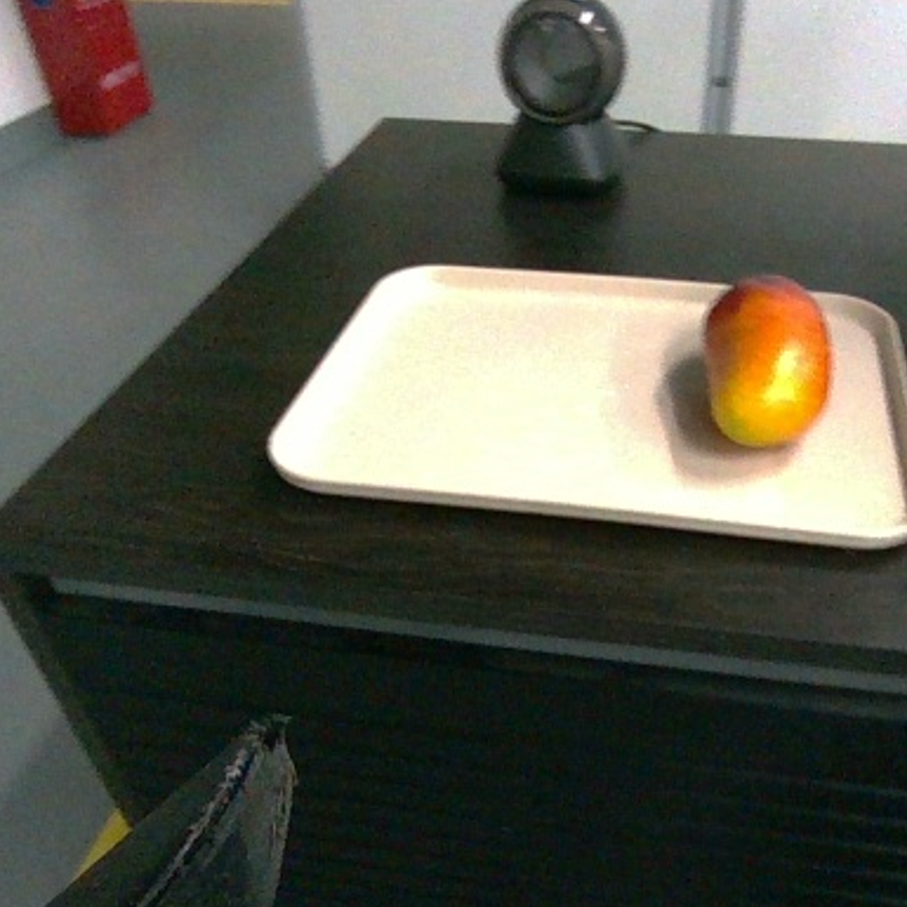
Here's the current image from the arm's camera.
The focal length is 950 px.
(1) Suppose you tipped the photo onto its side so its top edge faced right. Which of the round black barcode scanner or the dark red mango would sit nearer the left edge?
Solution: the dark red mango
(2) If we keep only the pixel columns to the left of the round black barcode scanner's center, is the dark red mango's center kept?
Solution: no
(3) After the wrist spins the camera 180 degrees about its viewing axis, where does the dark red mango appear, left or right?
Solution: left
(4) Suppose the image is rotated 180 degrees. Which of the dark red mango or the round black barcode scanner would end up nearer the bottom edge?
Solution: the round black barcode scanner
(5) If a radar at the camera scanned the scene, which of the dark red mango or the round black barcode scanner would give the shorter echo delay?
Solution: the dark red mango
